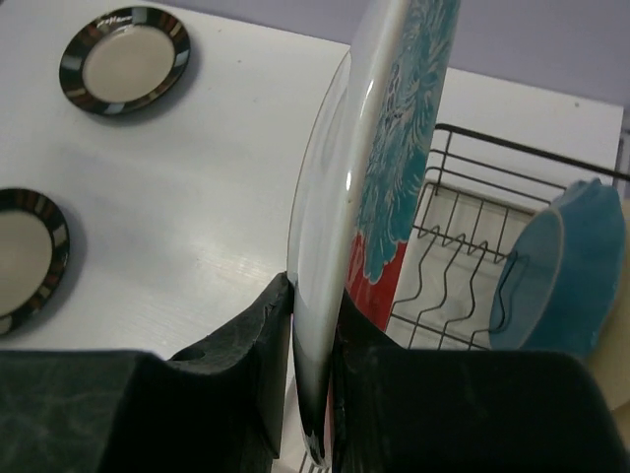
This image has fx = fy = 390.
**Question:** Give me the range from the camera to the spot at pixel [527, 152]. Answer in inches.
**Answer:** About 20.9 inches from the camera.

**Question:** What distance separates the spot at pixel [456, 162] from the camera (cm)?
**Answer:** About 54.4 centimetres.

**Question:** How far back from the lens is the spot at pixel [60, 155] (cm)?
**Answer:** The camera is 60.6 centimetres from the spot at pixel [60, 155].

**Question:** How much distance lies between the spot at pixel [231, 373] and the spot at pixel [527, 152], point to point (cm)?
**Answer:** approx 57.5 centimetres

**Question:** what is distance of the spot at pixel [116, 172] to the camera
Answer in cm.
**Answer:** Somewhere near 58.6 centimetres.

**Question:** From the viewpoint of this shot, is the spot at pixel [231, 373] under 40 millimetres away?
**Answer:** nope

